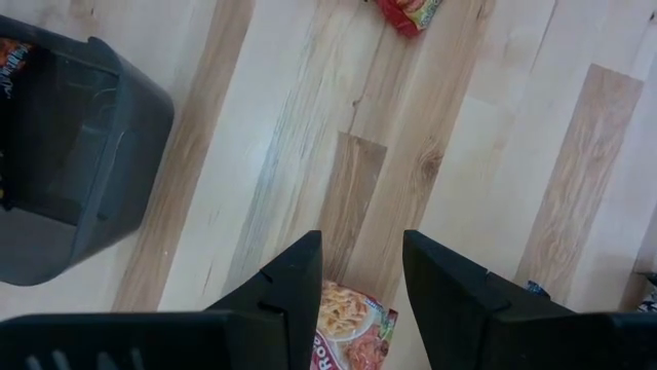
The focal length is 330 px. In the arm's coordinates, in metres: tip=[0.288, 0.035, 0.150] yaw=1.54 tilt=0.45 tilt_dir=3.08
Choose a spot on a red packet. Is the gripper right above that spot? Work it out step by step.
Red packet: at (348, 331)
Spot straight below the gripper: (342, 233)
Error right in the picture ≈ 0.002 m
Error up in the picture ≈ -0.064 m
Picture right, in the arm's axes = (cos(yaw), sin(yaw)) = (cos(1.54), sin(1.54)) = (0.031, 1.000)
Picture up, in the arm's axes = (-sin(yaw), cos(yaw)) = (-1.000, 0.031)
Move = error right × picture right + error up × picture up = 0.002 × (0.031, 1.000) + (-0.064) × (-1.000, 0.031) = (0.064, 0.000) m
Target = tip + move = (0.288, 0.035) + (0.064, 0.000) = (0.352, 0.035) m
Distance to move = √(0.064² + 0.000²) = 0.064 m
Lined up (within 0.02 m)? 0.064 ≥ 0.02, so no
